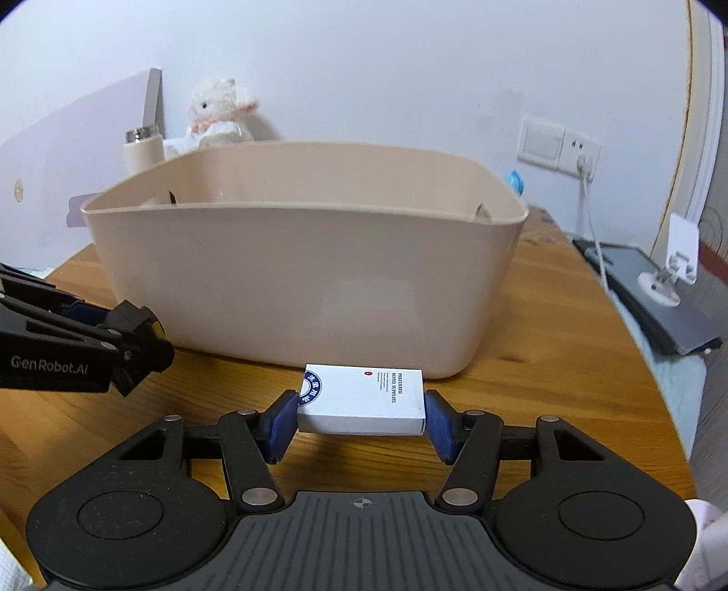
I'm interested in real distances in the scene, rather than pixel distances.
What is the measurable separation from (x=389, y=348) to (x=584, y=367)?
6.89 inches

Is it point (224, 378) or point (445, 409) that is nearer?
point (445, 409)

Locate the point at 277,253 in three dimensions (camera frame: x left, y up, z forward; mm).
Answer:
(39, 31, 156)

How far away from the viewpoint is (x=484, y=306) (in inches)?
6.89

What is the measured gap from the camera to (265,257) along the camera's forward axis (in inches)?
6.22

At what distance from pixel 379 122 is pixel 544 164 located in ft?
1.07

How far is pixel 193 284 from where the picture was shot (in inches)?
6.94

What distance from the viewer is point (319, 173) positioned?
31.6 centimetres

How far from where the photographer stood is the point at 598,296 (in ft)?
1.07

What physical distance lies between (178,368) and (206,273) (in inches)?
3.53

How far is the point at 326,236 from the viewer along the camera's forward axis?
0.481 feet

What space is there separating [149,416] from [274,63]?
0.65m

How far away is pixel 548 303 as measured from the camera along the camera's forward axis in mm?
308

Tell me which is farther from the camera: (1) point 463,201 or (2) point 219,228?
(1) point 463,201

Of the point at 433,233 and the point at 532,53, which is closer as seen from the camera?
the point at 433,233

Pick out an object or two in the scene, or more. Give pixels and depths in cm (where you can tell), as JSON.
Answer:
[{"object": "cable", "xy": [583, 164]}, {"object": "white stand", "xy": [655, 291]}, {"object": "blue emblem", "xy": [309, 387], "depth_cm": 14.5}]

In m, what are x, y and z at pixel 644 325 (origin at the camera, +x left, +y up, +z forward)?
(-0.433, -0.009, 0.385)

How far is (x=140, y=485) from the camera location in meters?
0.05
